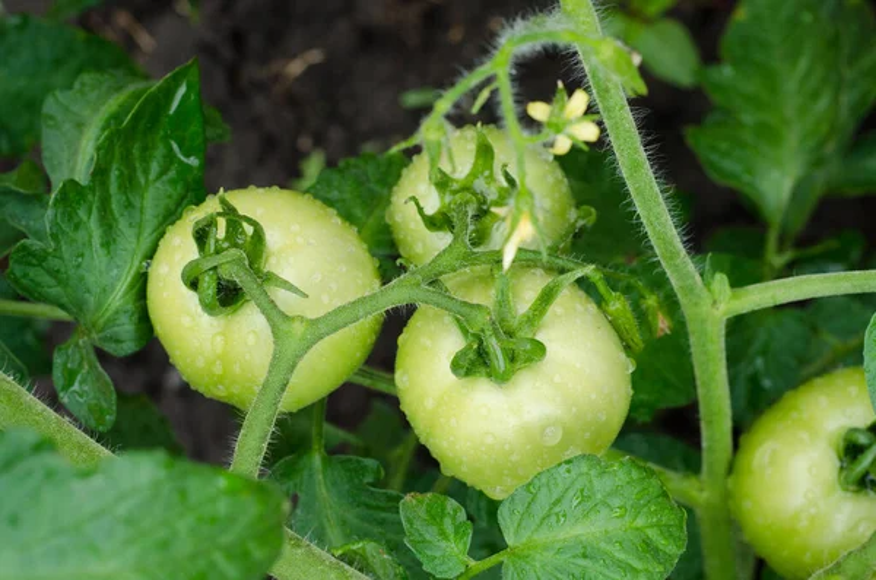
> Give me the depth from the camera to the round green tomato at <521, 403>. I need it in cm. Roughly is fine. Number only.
40
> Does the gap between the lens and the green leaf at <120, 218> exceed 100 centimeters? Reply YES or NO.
NO
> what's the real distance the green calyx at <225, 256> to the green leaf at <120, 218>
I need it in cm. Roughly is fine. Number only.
6
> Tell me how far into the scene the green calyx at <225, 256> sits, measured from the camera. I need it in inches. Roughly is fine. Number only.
15
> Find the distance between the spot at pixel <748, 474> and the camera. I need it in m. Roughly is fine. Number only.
0.45
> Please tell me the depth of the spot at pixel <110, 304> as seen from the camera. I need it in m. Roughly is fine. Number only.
0.45
